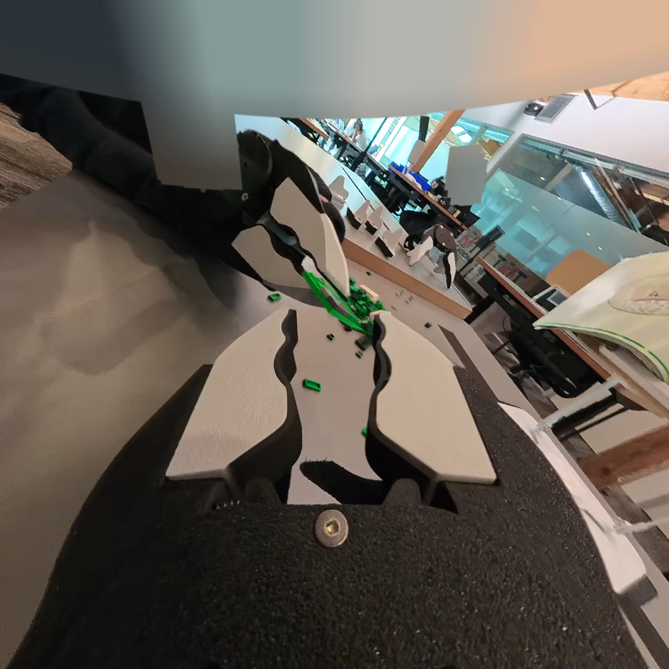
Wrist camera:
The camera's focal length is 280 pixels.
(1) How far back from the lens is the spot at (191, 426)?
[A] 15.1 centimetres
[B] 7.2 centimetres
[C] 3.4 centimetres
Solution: B
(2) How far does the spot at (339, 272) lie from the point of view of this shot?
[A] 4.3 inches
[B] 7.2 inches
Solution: B
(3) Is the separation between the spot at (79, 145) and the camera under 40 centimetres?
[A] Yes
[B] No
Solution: A
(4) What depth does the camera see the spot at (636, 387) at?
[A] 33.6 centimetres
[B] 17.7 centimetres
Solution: A
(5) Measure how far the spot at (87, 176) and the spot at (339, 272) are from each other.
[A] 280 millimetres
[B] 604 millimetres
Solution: A
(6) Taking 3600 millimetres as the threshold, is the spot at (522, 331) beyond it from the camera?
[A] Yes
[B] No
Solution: B
